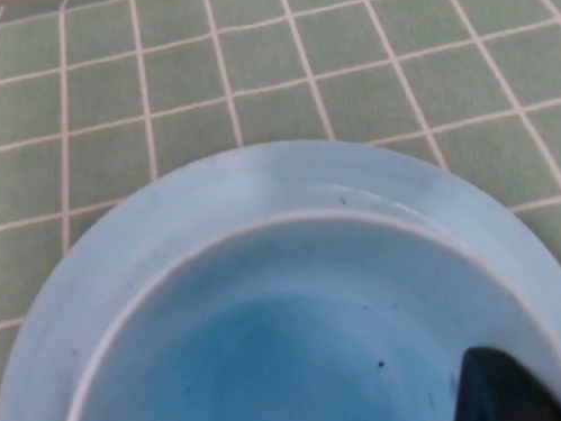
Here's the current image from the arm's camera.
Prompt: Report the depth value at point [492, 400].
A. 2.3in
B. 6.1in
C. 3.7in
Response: C. 3.7in

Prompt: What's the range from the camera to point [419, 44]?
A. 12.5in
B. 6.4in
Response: A. 12.5in

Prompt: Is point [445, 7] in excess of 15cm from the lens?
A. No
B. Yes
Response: B. Yes

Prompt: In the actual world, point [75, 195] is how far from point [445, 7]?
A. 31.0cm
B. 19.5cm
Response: B. 19.5cm

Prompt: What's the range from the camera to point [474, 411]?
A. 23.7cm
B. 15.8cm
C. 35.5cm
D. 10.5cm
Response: D. 10.5cm

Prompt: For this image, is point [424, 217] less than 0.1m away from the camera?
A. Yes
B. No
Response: B. No

